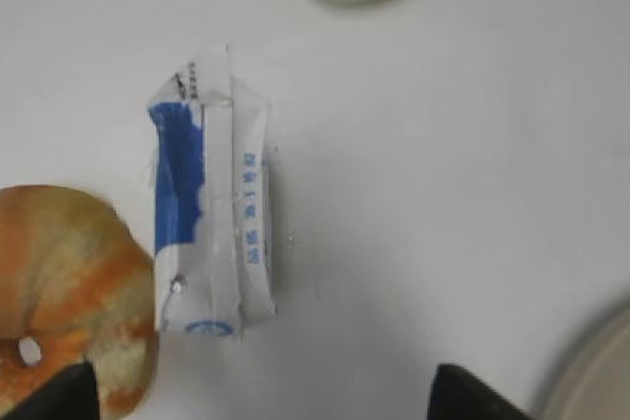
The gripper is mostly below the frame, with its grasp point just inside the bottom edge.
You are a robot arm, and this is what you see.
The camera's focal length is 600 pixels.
what correction lines the end effector up with the milk at (x=210, y=209)? horizontal and vertical
Report lengths in centimetres. Number only. Use signs: + is right and down.
Answer:
-1.3, -2.6
Where along the depth axis is the milk at (x=210, y=209), counting from the camera? Report lengths in centimetres. Number only.
Answer:
15.8
